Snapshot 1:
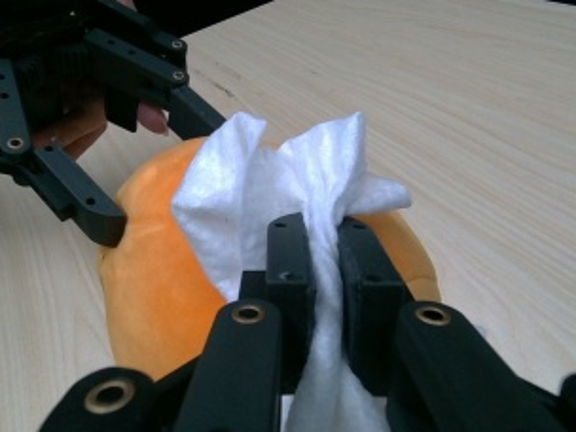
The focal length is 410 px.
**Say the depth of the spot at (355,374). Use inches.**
3 in

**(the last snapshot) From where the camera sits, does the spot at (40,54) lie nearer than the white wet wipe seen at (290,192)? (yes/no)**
no

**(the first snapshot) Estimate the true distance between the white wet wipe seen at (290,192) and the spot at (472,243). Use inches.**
6 in

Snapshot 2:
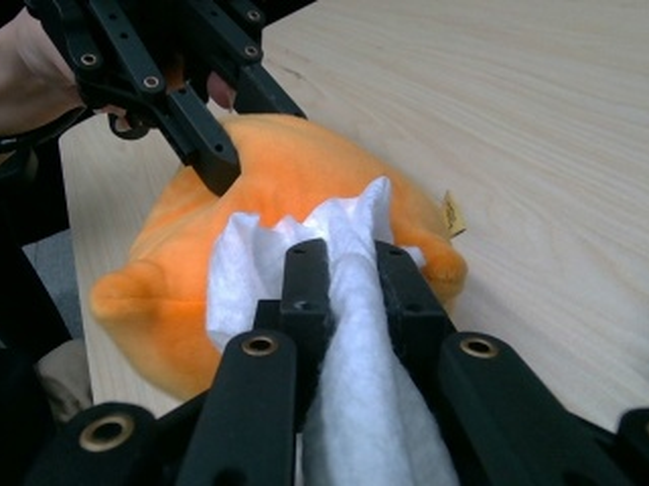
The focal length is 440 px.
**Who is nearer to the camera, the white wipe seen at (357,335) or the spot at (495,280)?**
the white wipe seen at (357,335)

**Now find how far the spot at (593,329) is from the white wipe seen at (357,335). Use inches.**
6 in

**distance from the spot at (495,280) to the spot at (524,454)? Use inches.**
7 in

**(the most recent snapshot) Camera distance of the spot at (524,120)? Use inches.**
12 in

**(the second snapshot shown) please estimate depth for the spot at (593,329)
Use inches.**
8 in

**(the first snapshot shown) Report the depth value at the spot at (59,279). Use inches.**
10 in

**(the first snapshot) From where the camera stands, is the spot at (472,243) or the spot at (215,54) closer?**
the spot at (472,243)

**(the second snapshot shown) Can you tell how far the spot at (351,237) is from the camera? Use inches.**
4 in

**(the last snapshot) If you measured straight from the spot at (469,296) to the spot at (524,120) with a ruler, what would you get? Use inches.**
6 in

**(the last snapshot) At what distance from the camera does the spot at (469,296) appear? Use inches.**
9 in

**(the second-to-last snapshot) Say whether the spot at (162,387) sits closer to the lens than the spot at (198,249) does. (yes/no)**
yes

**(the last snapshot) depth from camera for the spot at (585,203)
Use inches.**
9 in

